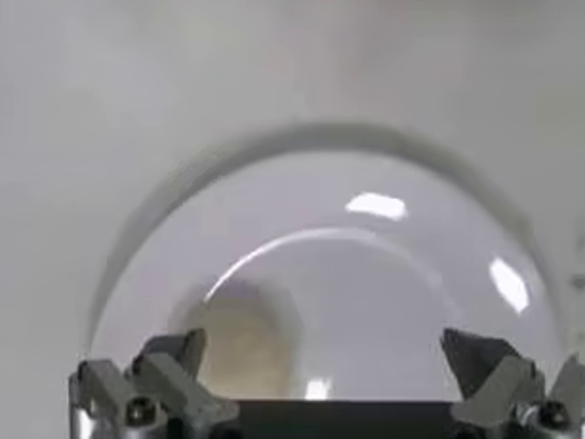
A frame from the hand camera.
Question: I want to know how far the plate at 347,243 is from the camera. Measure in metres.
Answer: 0.417 m

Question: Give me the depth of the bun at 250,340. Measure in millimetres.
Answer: 412 mm

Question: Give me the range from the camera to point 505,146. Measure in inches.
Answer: 17.4 in

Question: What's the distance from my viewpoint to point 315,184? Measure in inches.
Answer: 16.0 in

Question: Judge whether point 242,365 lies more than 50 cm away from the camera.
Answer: no

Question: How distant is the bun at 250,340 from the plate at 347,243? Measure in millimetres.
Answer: 90 mm

